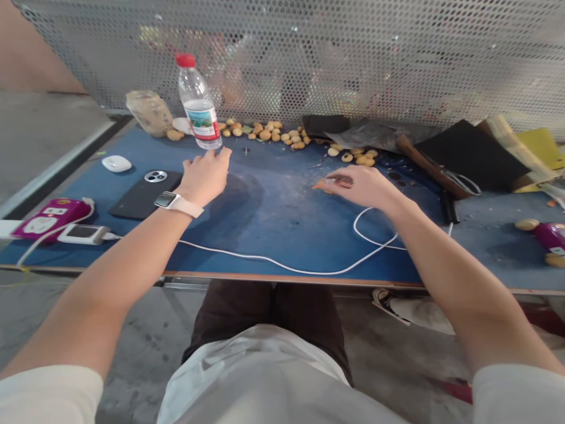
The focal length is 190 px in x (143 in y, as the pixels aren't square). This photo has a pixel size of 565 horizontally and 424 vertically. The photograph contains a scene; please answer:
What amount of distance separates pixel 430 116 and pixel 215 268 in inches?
35.71

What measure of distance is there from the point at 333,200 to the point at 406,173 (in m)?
0.228

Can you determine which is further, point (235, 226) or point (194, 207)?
point (235, 226)

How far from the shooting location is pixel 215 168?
0.330 meters

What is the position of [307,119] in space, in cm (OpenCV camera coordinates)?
(6.9, -34.8, 56.0)

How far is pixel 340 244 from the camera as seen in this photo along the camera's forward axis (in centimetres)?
35.0

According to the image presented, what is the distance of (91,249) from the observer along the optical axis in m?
0.299

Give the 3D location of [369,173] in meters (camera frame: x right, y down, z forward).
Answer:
(0.152, -0.089, 0.351)

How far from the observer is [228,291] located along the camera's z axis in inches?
19.86

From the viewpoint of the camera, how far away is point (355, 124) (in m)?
0.547

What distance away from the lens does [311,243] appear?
0.345 meters

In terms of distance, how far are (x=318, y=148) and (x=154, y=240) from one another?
0.493 metres

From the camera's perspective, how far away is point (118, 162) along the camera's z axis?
0.408m

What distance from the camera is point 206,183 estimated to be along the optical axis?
31.0cm

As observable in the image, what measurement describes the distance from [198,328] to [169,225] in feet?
1.306

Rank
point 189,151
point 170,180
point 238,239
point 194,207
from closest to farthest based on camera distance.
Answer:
point 194,207 → point 238,239 → point 170,180 → point 189,151

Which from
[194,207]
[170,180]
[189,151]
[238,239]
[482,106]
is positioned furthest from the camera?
[482,106]

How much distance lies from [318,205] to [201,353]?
19.76 inches

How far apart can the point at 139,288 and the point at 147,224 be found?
0.380 feet

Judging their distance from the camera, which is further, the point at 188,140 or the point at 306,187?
the point at 188,140

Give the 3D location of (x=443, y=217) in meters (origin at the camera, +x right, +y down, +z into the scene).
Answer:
(0.338, 0.017, 0.426)

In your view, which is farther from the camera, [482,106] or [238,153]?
[482,106]

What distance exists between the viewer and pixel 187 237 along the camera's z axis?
32.7cm
